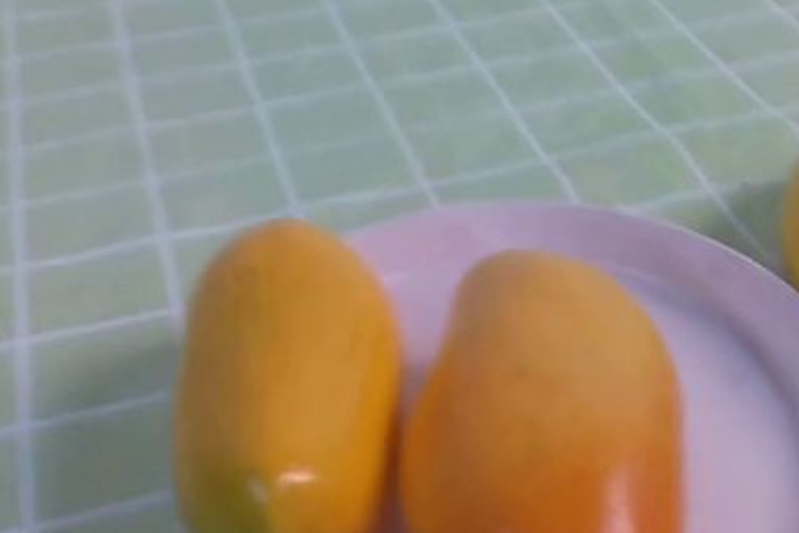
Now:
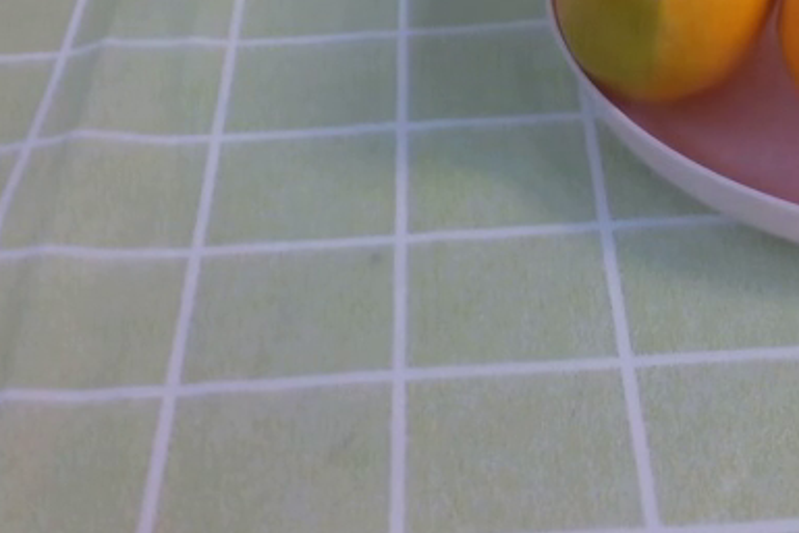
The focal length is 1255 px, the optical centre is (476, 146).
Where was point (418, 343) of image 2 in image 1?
out of view
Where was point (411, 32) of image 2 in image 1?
[39, 526]
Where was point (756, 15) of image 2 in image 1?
[374, 490]
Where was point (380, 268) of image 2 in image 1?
out of view
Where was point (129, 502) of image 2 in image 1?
out of view
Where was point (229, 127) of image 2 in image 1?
out of view
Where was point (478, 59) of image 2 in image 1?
out of view
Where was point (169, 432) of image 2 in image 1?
out of view
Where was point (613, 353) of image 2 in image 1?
out of view
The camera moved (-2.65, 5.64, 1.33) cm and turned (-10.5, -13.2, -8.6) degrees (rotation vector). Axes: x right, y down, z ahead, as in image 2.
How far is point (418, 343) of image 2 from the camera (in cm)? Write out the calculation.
Match in image 1: out of view, so can't triangulate
Depth by eye ≈ 27.4 cm
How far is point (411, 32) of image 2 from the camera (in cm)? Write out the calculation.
Match in image 1: (39, 526)
Lens distortion: small
Without the rotation = (39, 526) rotated by (10.5, 13.2, 8.6) degrees = (322, 230)
Parallax in y = 230 - 32 = 198 px
Pixels from centre = 230 - 146 = 84 px
Depth = (focal length × move down - pixels from centre × move ahead) / parallax = (1255 × 5.64 - 84 × 1.33) / 198 = (7078.2 - 111.72) / 198 = 6966.48 / 198 = 35.2 cm
